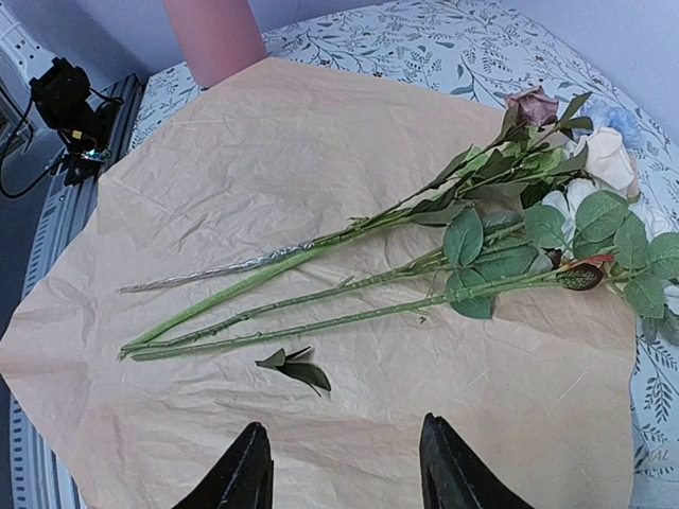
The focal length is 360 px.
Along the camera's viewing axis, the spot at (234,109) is 0.389 meters out.
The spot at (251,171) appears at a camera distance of 0.351 meters.
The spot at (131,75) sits 0.604 meters from the camera.
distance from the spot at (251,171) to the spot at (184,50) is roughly 0.266 meters
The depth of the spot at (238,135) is 0.371 meters.
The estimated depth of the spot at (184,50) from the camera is 0.435 meters.
